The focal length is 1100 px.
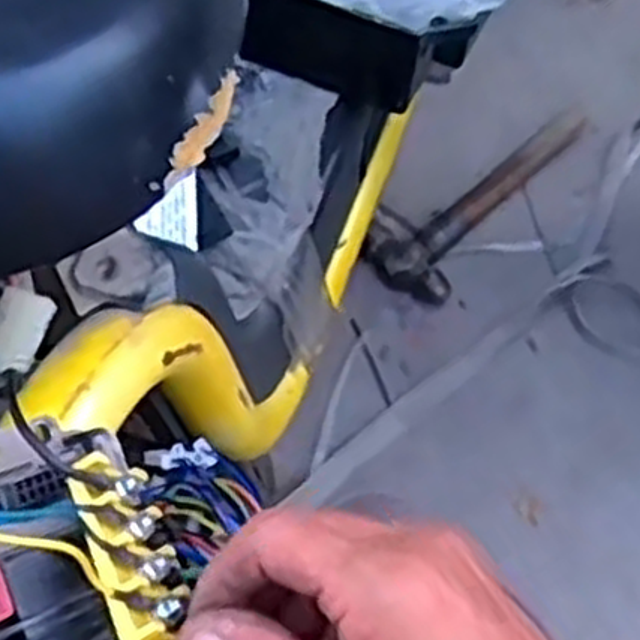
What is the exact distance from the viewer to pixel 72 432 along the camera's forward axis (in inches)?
16.82

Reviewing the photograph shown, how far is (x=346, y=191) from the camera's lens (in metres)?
0.81

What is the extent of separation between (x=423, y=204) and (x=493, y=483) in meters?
0.31

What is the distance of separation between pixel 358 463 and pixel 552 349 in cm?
21.5

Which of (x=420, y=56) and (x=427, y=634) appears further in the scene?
(x=420, y=56)

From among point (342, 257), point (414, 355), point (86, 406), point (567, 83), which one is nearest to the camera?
point (86, 406)

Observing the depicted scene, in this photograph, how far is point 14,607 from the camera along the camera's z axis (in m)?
0.36

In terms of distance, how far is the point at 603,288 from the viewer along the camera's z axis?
1089 mm

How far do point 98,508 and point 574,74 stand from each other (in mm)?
981

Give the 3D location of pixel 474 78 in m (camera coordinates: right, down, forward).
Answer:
(0.166, -0.261, 1.202)

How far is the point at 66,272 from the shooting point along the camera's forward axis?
1.649ft

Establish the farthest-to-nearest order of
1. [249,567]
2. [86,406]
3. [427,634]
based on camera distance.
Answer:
[86,406], [249,567], [427,634]

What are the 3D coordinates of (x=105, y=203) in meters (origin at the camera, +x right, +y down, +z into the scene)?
(-0.072, -0.039, 0.363)

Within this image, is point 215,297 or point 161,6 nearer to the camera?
point 161,6

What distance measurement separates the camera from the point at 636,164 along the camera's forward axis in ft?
3.83

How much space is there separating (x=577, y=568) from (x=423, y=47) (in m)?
0.50

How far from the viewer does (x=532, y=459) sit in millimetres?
1020

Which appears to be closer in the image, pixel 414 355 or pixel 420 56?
pixel 420 56

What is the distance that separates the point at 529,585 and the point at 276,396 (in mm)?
382

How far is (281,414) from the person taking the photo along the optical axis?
724 millimetres

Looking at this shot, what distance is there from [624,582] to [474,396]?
20.8cm

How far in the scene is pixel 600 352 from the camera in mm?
1067

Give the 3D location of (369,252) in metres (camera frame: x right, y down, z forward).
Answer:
(0.049, -0.068, 1.111)
